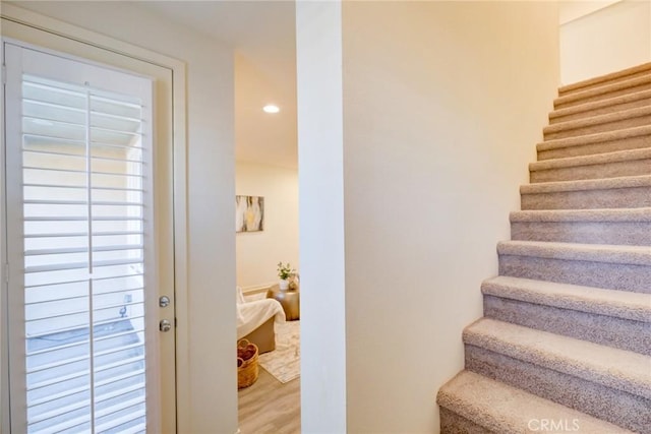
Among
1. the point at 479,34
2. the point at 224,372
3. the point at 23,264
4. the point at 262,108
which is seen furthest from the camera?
the point at 262,108

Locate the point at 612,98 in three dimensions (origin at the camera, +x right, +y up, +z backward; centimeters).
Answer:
(219, 91, -221)

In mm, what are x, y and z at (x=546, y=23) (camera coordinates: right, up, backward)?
(1793, 1566, -2344)

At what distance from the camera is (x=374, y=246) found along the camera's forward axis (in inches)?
34.6

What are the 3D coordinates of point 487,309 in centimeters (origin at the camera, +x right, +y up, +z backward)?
(81, -46, -144)

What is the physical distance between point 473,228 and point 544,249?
402mm

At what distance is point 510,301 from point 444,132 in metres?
0.86

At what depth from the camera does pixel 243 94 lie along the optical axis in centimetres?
259

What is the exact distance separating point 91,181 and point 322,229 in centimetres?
113

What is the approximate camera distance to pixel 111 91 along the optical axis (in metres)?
1.35

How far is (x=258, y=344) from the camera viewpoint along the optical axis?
3.38 m

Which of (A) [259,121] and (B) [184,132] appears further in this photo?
(A) [259,121]

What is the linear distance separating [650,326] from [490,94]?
1.21 metres

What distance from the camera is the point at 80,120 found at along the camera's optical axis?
4.17 feet

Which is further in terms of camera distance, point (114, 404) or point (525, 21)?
point (525, 21)

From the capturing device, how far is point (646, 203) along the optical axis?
4.75ft

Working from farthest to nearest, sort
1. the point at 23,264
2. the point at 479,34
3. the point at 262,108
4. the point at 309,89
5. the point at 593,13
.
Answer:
1. the point at 593,13
2. the point at 262,108
3. the point at 479,34
4. the point at 23,264
5. the point at 309,89

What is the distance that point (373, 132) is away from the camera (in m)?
0.88

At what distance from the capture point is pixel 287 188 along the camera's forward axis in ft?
21.1

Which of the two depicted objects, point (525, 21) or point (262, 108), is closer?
point (525, 21)

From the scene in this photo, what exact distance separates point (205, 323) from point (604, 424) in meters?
1.80

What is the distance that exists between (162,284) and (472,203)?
5.35 ft

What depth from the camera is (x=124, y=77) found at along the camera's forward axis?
139 centimetres
